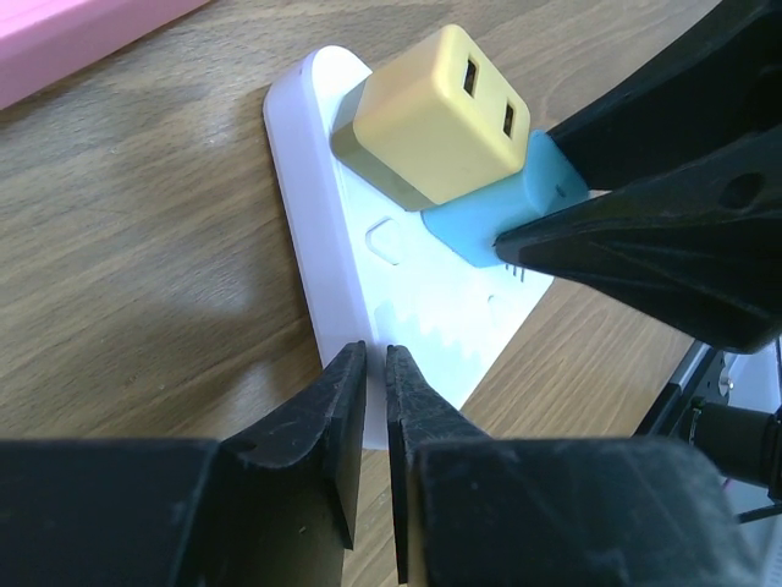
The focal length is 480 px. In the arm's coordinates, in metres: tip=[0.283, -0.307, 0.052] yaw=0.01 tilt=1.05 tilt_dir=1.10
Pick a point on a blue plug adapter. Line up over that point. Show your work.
Blue plug adapter: at (550, 186)
Where the gripper would land: (375, 352)
Error right in the image ≈ 0.042 m
Error up in the image ≈ 0.052 m
Image right, in the arm's axes = (cos(yaw), sin(yaw)) = (cos(0.01), sin(0.01)) = (1.000, 0.010)
Image up, in the arm's axes = (-sin(yaw), cos(yaw)) = (-0.010, 1.000)
Move = error right × image right + error up × image up = 0.042 × (1.000, 0.010) + 0.052 × (-0.010, 1.000) = (0.041, 0.052) m
Goal = tip + move = (0.283, -0.307) + (0.041, 0.052) = (0.324, -0.255) m
Distance to move = √(0.041² + 0.052²) = 0.066 m
Lined up before moving (within 0.02 m)? 0.066 ≥ 0.02, so no
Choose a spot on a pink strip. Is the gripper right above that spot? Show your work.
Pink strip: at (50, 37)
Where the gripper would land: (375, 352)
Error right in the image ≈ -0.082 m
Error up in the image ≈ 0.072 m
Image right, in the arm's axes = (cos(yaw), sin(yaw)) = (cos(0.01), sin(0.01)) = (1.000, 0.010)
Image up, in the arm's axes = (-sin(yaw), cos(yaw)) = (-0.010, 1.000)
Move = error right × image right + error up × image up = -0.082 × (1.000, 0.010) + 0.072 × (-0.010, 1.000) = (-0.083, 0.071) m
Goal = tip + move = (0.283, -0.307) + (-0.083, 0.071) = (0.200, -0.236) m
Distance to move = √((-0.083)² + 0.071²) = 0.109 m
Lined up (within 0.02 m)? 0.109 ≥ 0.02, so no
